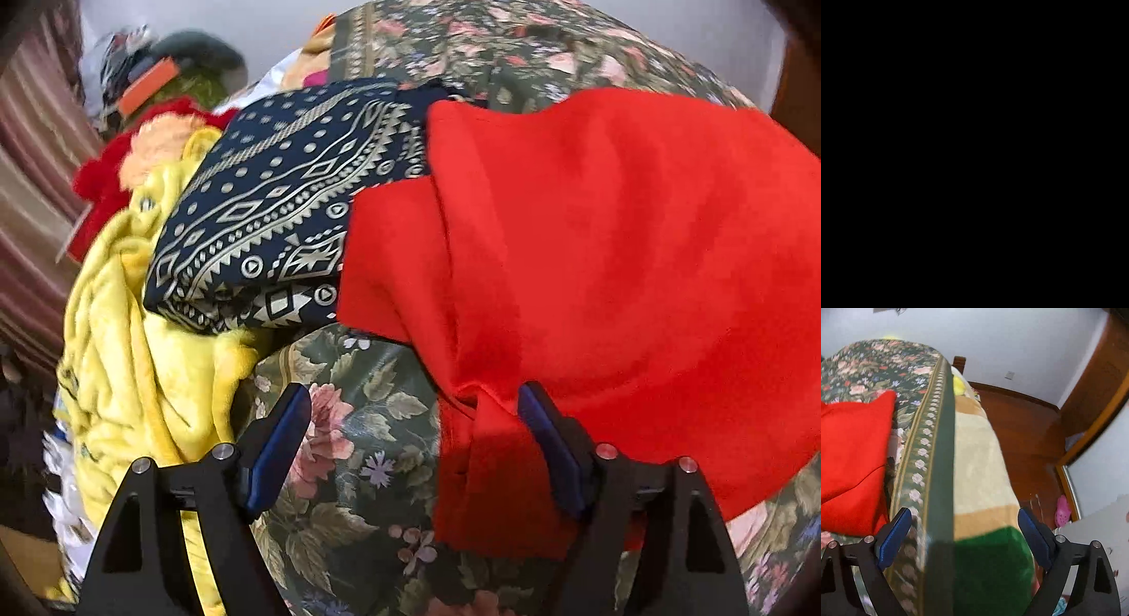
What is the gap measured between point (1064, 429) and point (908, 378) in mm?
1743

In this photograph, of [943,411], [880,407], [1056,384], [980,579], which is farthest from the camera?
[1056,384]

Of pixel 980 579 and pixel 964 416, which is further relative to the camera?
pixel 964 416

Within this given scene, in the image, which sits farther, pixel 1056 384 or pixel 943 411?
pixel 1056 384

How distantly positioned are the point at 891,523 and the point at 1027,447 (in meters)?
1.136

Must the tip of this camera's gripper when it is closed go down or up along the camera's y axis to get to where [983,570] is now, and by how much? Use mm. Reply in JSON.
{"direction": "down", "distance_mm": 65}

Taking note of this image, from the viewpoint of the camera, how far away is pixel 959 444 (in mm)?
203

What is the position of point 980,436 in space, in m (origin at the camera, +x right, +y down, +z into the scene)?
(0.009, -0.042, 0.239)

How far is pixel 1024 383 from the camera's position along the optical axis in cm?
145.8

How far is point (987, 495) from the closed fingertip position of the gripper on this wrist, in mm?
58

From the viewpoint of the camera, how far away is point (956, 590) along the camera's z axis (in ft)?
0.305

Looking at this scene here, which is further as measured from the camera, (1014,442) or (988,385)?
(988,385)

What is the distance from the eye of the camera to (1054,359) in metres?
1.143

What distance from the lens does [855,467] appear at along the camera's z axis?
106 millimetres

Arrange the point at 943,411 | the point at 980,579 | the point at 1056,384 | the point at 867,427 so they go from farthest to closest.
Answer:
the point at 1056,384, the point at 943,411, the point at 867,427, the point at 980,579

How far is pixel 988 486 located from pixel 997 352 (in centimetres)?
147.3

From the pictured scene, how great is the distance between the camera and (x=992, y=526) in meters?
0.156

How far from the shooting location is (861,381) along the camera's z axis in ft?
0.756

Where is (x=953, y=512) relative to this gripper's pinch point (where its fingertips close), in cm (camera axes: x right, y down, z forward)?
(-1.4, 1.0, 1.3)

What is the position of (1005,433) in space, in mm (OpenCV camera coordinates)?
(239, -227, 1129)

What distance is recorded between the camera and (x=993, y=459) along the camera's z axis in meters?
0.229

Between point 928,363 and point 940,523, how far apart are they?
1.434 ft

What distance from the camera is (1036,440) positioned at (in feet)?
3.889

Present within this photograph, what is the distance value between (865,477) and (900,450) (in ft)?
0.197

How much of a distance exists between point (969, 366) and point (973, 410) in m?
1.312

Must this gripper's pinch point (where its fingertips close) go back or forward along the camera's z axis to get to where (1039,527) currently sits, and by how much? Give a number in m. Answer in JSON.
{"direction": "back", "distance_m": 0.046}

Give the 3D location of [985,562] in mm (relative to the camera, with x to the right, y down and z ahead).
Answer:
(12, 101, 121)
